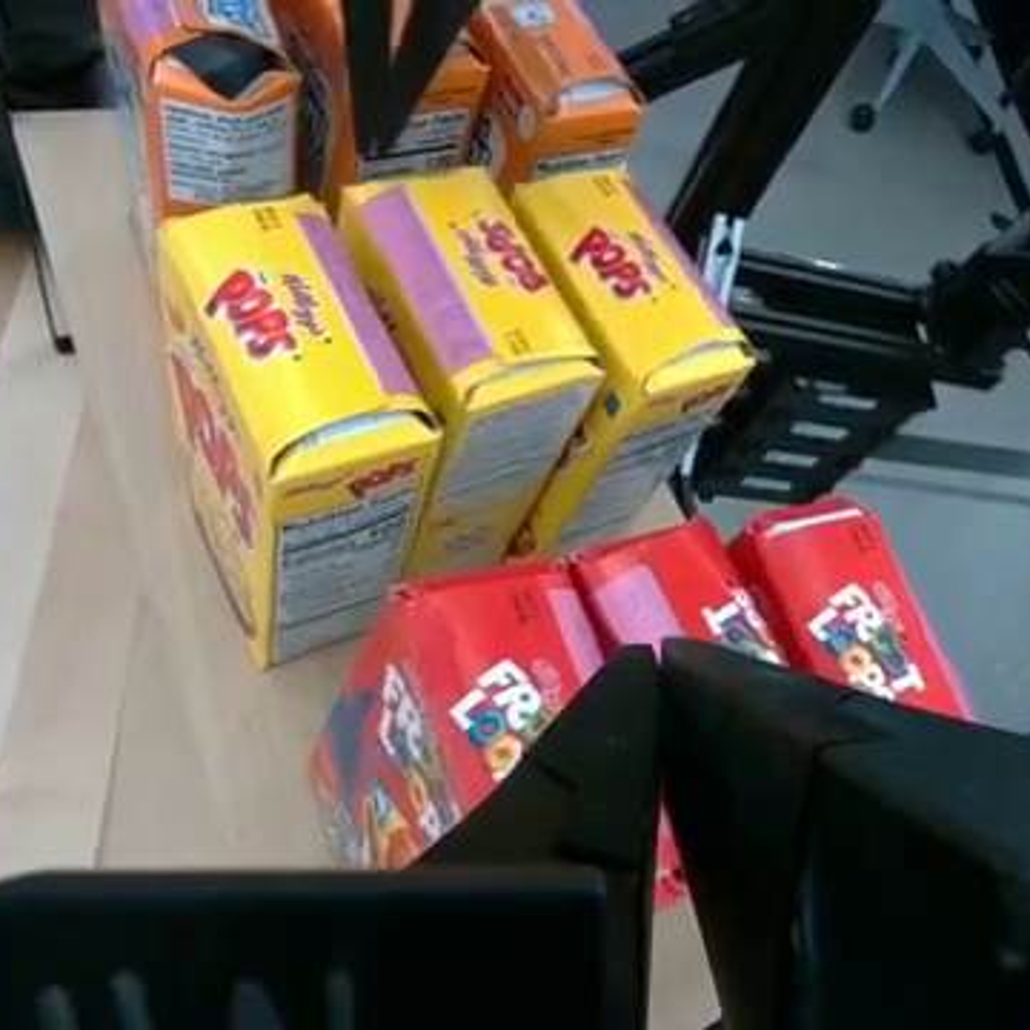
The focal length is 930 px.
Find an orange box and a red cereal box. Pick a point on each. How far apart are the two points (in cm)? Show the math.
Orange box: pixel (565, 104), depth ≈ 27.2 cm
Red cereal box: pixel (811, 553), depth ≈ 22.4 cm
Difference across the image ≈ 14.4 cm
Depth difference = 27.2 - 22.4 = 4.8 cm
Total distance = sqrt(difference across the image^2 + depth difference^2) = sqrt(14.4^2 + 4.8^2) = 15.2 cm
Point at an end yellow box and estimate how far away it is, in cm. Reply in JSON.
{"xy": [670, 344], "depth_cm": 25.0}
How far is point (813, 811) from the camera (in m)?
0.066
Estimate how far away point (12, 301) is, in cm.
47.8
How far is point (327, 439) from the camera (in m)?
0.205
